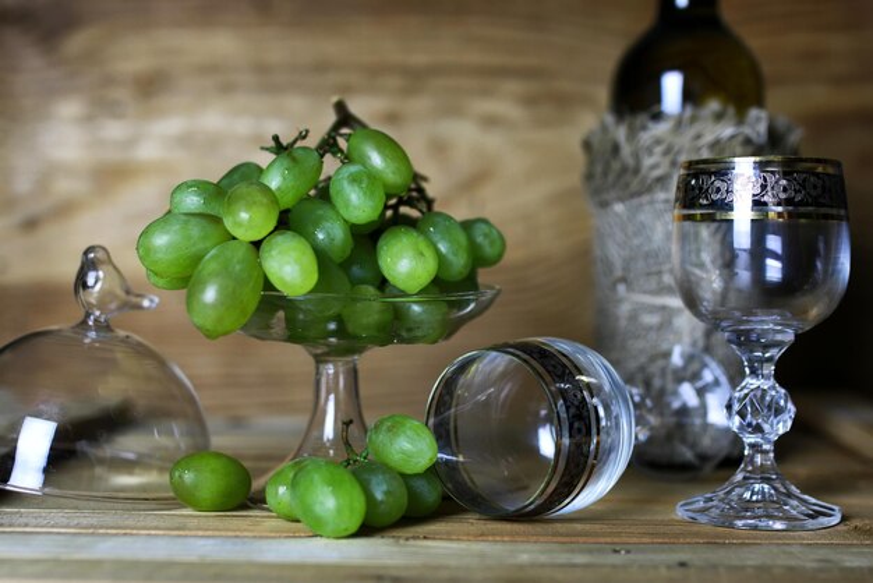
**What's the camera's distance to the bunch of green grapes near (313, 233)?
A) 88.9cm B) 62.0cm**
B

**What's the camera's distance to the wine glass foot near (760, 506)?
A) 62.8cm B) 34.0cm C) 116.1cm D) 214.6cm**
A

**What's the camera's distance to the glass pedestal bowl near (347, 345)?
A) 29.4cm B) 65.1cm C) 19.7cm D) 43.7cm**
B

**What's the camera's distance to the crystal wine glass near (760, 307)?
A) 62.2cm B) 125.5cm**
A

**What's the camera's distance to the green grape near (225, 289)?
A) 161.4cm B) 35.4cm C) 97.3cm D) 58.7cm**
D

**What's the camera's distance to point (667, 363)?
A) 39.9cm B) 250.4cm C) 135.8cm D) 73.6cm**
D

